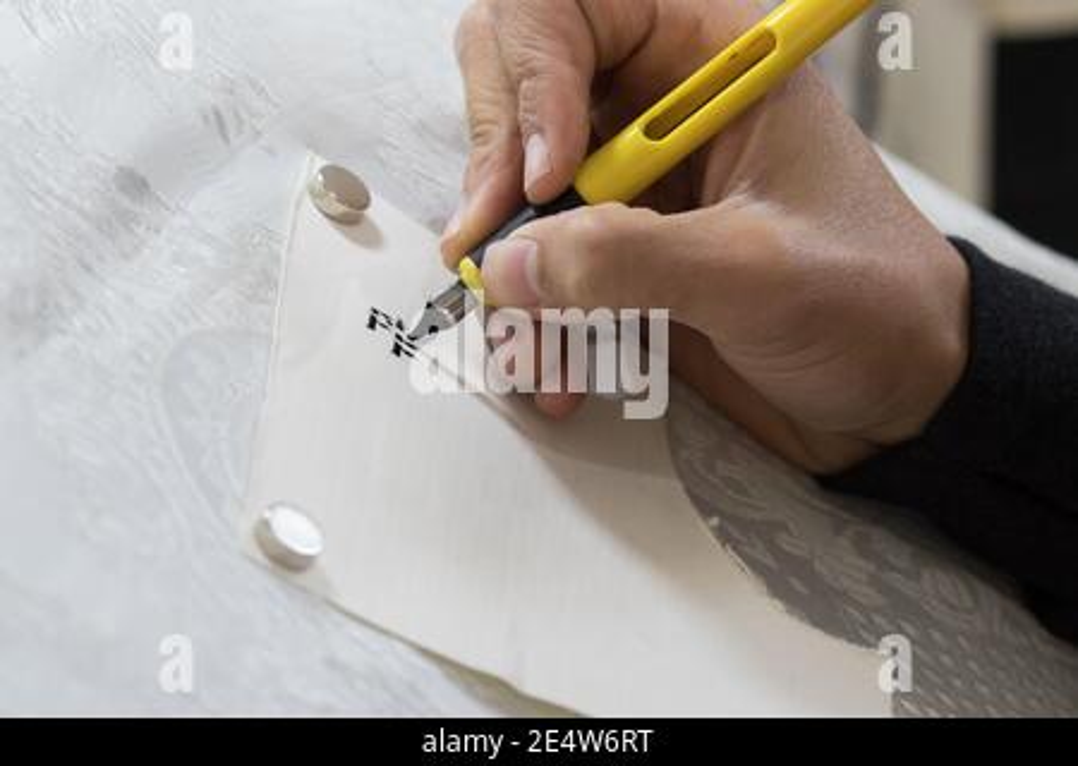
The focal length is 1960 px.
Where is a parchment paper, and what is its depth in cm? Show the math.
Location: (511, 515)
Edge pixels: (276, 338), (885, 712)
Size in the image = √((885 - 276)² + (712 - 338)²) = 715 px
Physical size ≈ 15.8 cm
Distance = focal length × physical size / size in the image = 1960 × 15.8 / 715 = 43.3 cm
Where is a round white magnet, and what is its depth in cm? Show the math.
Location: (288, 537)
Edge pixels: (262, 513), (315, 561)
Size in the image = √((315 - 262)² + (561 - 513)²) = 72 px
Physical size ≈ 1.5 cm
Distance = focal length × physical size / size in the image = 1960 × 1.5 / 72 = 40.8 cm
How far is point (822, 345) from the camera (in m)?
0.471
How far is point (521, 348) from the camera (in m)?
0.461
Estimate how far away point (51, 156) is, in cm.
44.6
